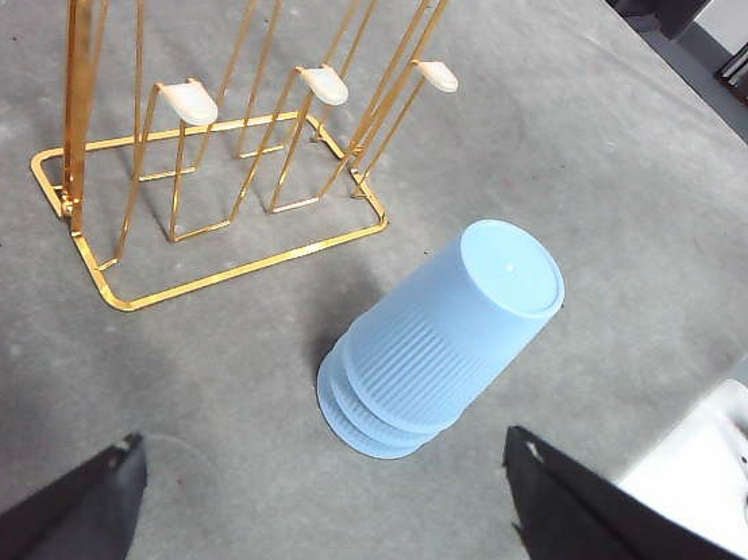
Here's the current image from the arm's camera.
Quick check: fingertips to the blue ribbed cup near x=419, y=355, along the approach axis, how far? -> 168 mm
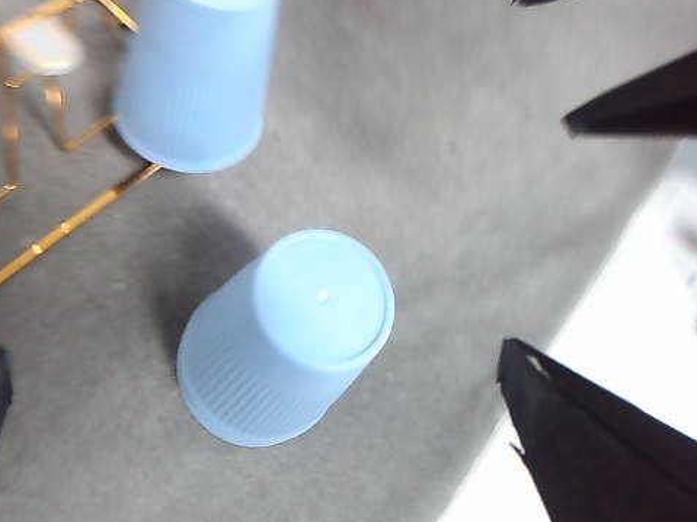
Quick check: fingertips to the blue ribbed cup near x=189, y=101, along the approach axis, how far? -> 211 mm
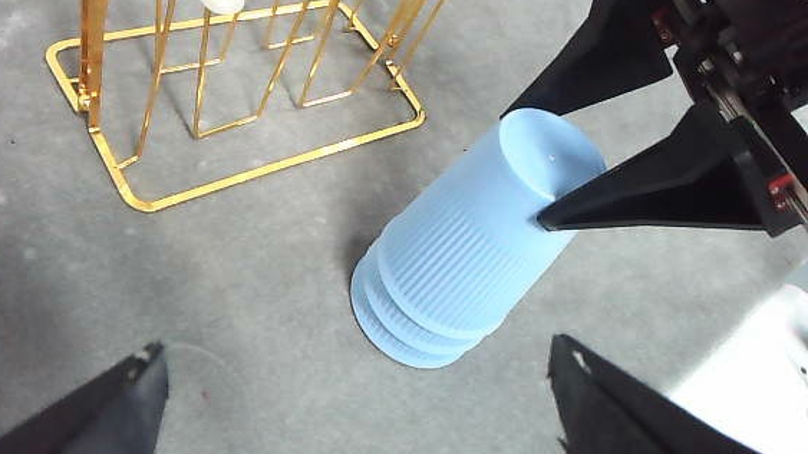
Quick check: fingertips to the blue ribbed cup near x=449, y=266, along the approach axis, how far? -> 173 mm
